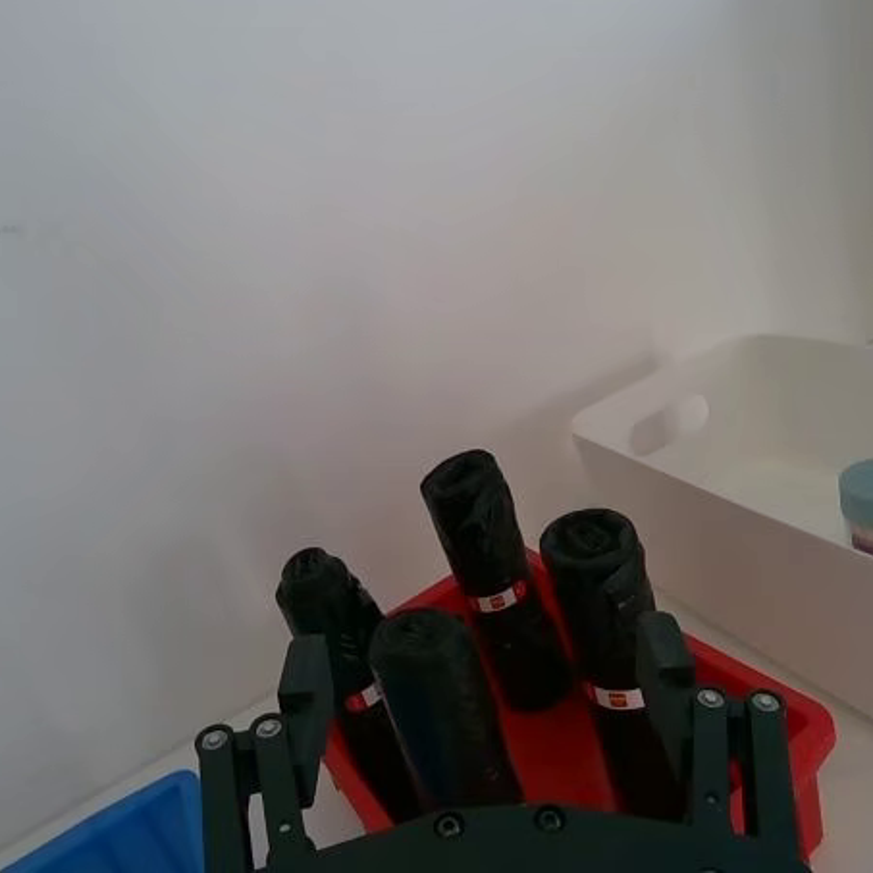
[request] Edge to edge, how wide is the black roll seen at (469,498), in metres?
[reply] About 0.04 m
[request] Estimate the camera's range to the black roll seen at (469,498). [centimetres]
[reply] About 39 cm
